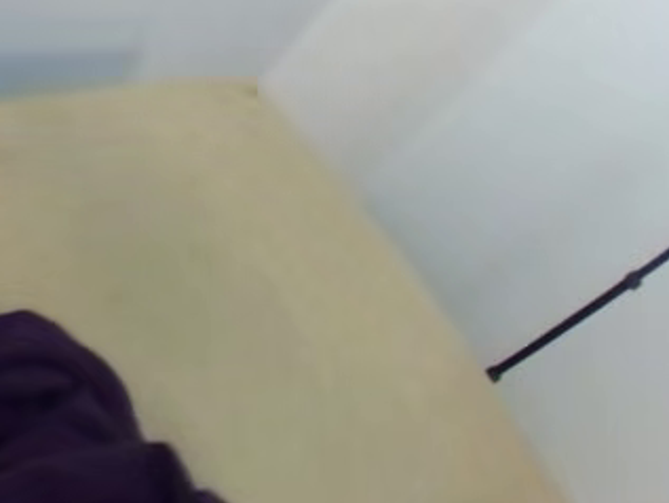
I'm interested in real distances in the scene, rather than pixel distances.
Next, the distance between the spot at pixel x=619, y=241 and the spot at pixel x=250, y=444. 95.6 centimeters
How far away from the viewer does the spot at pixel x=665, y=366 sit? 114.1 centimeters
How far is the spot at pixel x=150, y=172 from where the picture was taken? 46.0 centimeters
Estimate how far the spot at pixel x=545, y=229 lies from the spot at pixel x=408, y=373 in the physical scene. 77.3 centimeters
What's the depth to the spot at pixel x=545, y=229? 121.6 centimeters
